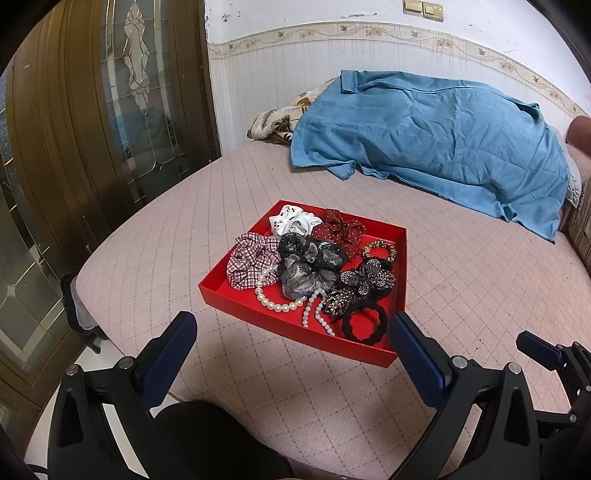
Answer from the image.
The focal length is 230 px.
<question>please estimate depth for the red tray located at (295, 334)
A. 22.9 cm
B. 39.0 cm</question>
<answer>A</answer>
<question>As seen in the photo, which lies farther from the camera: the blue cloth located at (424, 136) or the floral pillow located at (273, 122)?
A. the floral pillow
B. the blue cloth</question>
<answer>A</answer>
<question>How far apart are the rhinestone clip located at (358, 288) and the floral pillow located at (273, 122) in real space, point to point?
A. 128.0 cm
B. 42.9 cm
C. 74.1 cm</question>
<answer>C</answer>
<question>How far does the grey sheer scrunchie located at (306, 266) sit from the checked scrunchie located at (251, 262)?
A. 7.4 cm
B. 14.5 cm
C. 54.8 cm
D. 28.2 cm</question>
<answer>A</answer>
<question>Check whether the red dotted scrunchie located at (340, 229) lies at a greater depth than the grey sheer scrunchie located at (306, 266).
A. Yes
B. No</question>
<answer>A</answer>
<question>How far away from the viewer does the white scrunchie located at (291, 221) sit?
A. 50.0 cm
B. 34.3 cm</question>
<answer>B</answer>
